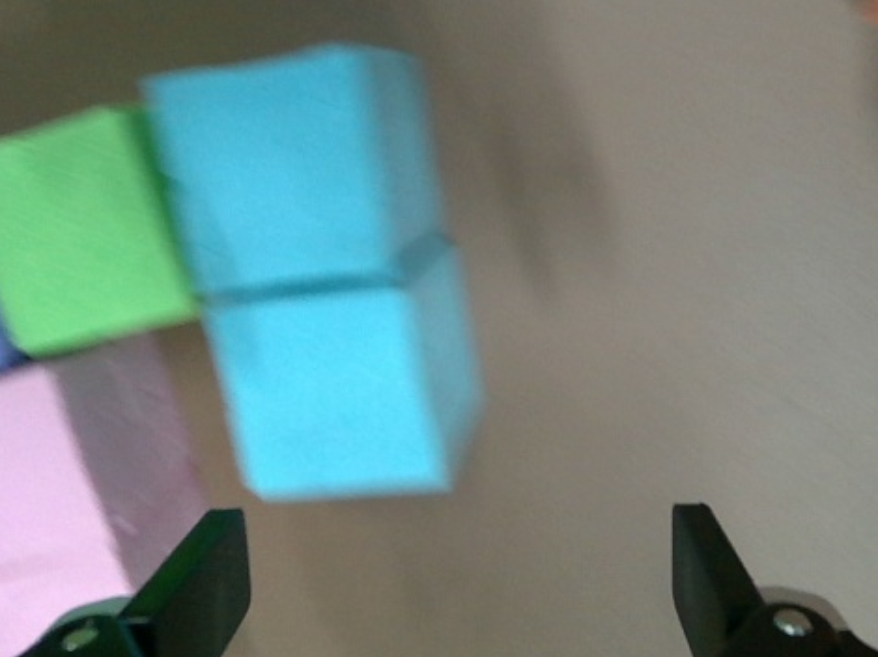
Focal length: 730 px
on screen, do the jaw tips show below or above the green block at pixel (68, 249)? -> Below
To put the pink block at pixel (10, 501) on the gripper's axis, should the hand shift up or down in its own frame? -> Down
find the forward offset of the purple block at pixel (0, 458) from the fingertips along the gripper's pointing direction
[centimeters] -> 5.6 centimeters
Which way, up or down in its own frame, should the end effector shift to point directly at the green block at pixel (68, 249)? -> Up
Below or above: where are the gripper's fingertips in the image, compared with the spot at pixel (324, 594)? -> Above
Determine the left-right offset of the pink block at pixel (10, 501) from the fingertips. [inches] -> 5.6 inches to the left
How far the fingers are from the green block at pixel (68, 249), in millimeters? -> 134 millimeters
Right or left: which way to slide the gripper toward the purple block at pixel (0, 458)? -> Left
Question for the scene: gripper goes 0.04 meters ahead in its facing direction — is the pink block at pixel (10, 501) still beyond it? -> Yep
